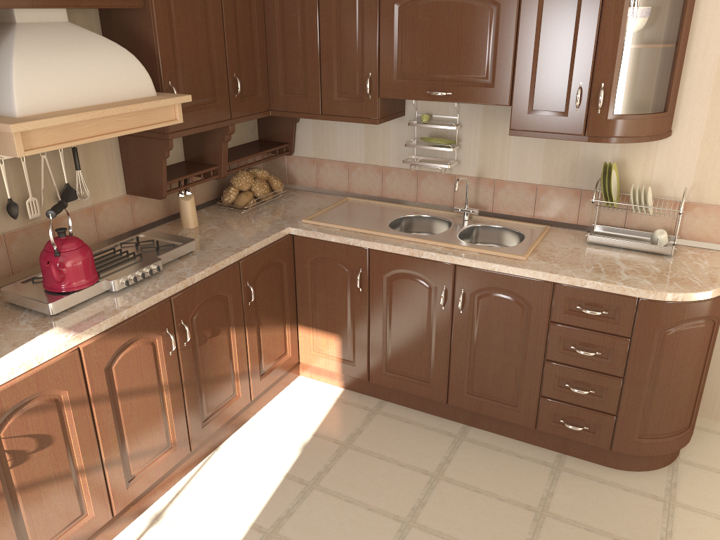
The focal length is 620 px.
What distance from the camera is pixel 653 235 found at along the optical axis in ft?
8.72

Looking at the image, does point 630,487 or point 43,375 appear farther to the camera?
point 630,487

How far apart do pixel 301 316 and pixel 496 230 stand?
104 cm

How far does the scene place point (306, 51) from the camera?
2911 millimetres

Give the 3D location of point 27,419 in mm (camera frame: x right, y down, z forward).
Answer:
(-987, 444, 1853)

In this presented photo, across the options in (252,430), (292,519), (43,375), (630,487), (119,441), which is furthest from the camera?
(252,430)

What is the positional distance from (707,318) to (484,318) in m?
0.83

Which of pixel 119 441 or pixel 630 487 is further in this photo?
pixel 630 487

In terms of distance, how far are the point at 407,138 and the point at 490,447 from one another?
5.06 ft

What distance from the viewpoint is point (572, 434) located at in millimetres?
2613

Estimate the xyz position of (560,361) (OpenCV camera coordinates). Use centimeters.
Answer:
(81, 37, 252)

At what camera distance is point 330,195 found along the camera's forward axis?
3.44 meters

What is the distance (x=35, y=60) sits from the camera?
77.3 inches

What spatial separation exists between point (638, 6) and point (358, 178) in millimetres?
1570

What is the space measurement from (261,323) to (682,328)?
1.74m

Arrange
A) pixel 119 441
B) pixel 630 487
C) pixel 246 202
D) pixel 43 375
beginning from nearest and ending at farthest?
pixel 43 375 → pixel 119 441 → pixel 630 487 → pixel 246 202

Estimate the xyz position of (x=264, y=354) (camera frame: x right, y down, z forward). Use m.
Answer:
(-0.45, 0.39, 2.93)

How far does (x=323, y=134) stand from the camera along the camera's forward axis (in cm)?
338

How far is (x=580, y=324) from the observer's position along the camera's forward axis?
7.97 ft

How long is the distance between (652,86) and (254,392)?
6.94 feet

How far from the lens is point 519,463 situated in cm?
265

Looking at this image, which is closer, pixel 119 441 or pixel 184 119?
pixel 119 441

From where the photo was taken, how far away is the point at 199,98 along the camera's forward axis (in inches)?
105
